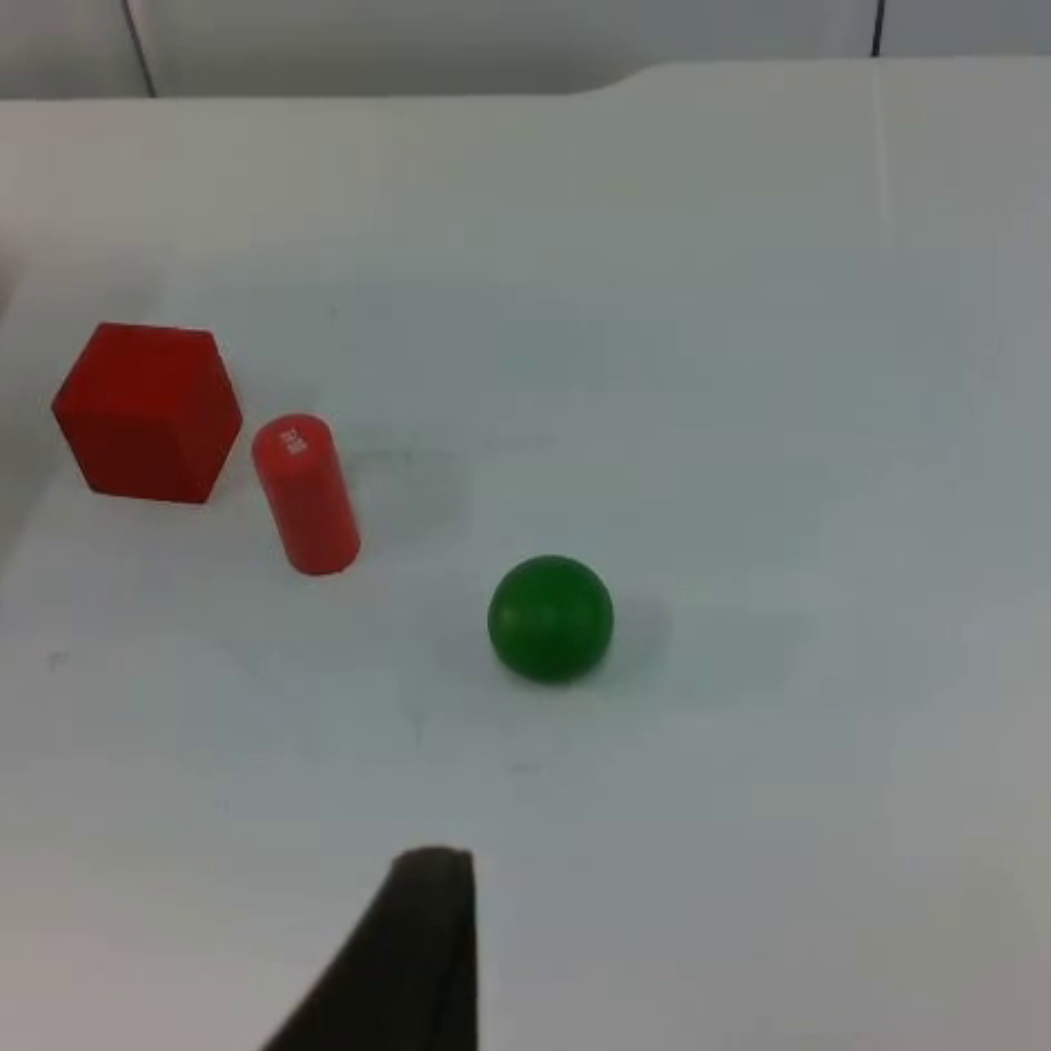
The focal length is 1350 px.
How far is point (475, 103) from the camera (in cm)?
72.7
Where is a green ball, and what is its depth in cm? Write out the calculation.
Pixel: (551, 611)
Endpoints: (488, 620), (613, 620)
Apparent size = 613 - 488 = 125 px
Real size ~ 4.2 cm
Depth = focal length * real size / apparent size = 1350 * 4.2 / 125 = 45.4 cm
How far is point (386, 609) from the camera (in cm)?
50.4
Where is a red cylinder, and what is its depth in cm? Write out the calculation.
Pixel: (295, 450)
Endpoints: (269, 504), (343, 485)
Apparent size = sqrt((343 - 269)**2 + (504 - 485)**2) = 76 px
Real size ~ 2.7 cm
Depth = focal length * real size / apparent size = 1350 * 2.7 / 76 = 48.0 cm
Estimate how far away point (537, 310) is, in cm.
61.2
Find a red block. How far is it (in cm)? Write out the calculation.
Pixel: (145, 406)
Endpoints: (54, 405), (240, 420)
Apparent size = sqrt((240 - 54)**2 + (420 - 405)**2) = 187 px
Real size ~ 7.6 cm
Depth = focal length * real size / apparent size = 1350 * 7.6 / 187 = 54.9 cm
